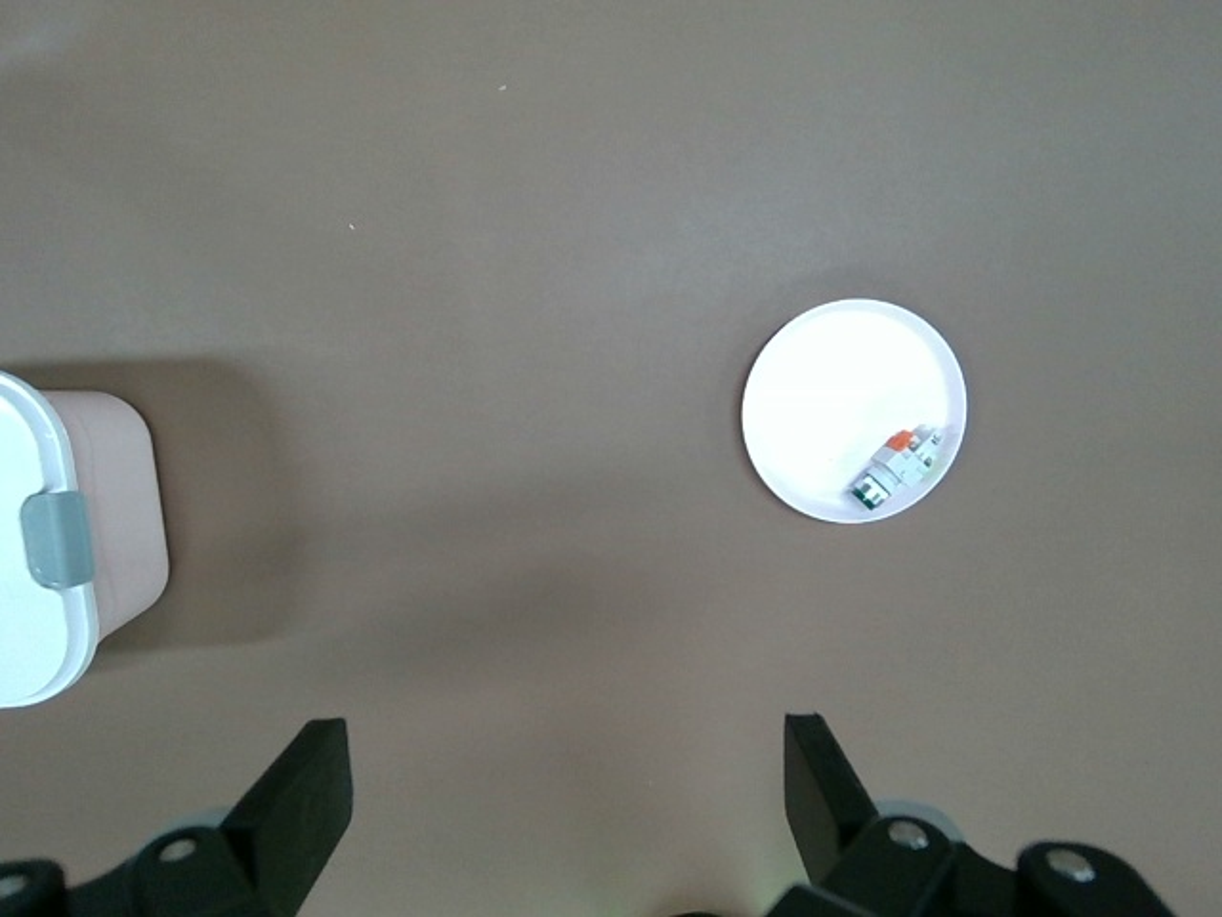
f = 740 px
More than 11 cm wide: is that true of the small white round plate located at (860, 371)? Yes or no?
yes

